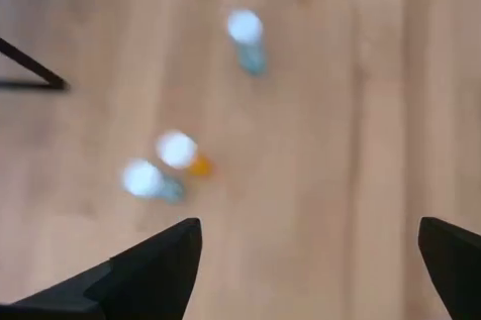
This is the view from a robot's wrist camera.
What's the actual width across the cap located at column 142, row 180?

A grasp on the cap located at column 142, row 180 requires a jaw opening of about 3.1 centimetres.

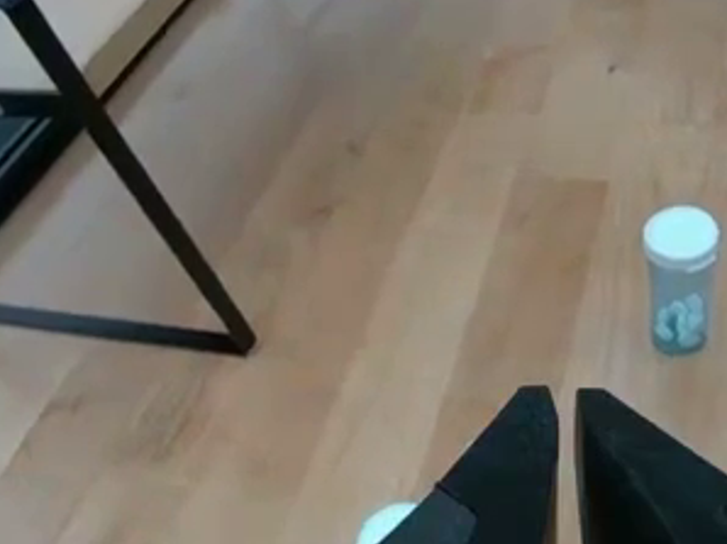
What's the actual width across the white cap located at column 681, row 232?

A grasp on the white cap located at column 681, row 232 requires a jaw opening of about 2.5 centimetres.

